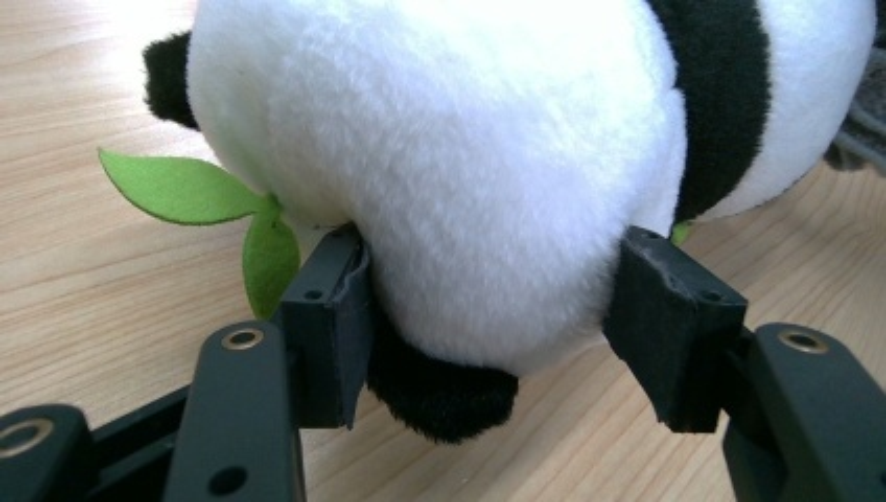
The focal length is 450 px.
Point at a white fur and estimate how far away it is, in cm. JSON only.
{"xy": [807, 78], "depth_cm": 10.4}
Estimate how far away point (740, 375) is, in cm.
6.4
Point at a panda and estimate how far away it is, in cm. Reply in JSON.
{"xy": [496, 128], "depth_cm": 8.6}
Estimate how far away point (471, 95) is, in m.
0.085
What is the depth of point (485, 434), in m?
0.139
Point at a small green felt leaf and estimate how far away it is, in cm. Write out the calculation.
Pixel: (272, 260)
Edges: (243, 257), (297, 257)
Size in the image = 297 - 243 = 54 px
Actual size ≈ 1.3 cm
Depth = focal length · actual size / size in the image = 450 · 1.3 / 54 = 10.8 cm
